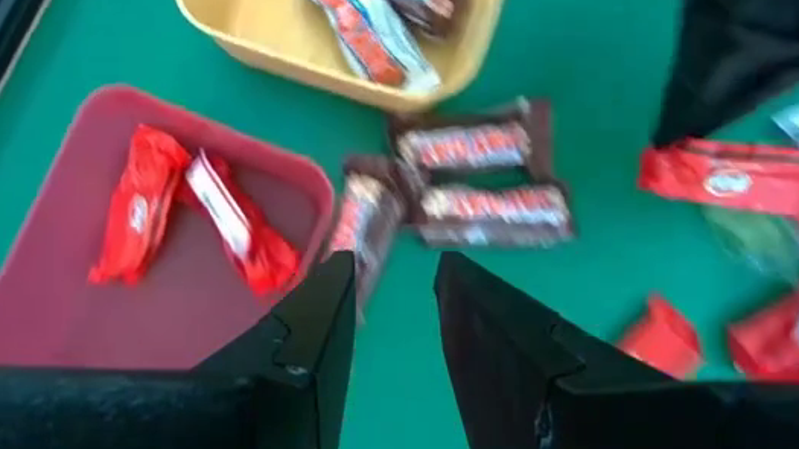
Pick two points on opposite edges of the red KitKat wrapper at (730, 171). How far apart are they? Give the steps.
True size ≈ 2.8 cm
Opposite edges: (724, 205), (735, 145)
Size in the image = √((735 − 724)² + (205 − 145)²) = 61 px
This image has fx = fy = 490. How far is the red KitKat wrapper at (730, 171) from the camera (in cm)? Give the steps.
Depth = focal length × true size / size in the image = 490 × 2.8 / 61 = 22.5 cm
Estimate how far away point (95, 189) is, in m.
0.256
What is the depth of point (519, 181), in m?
0.282
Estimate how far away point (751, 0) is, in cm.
17.3
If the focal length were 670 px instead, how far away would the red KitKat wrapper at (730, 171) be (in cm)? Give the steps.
Depth = focal length × true size / size in the image = 670 × 2.8 / 61 = 30.8 cm
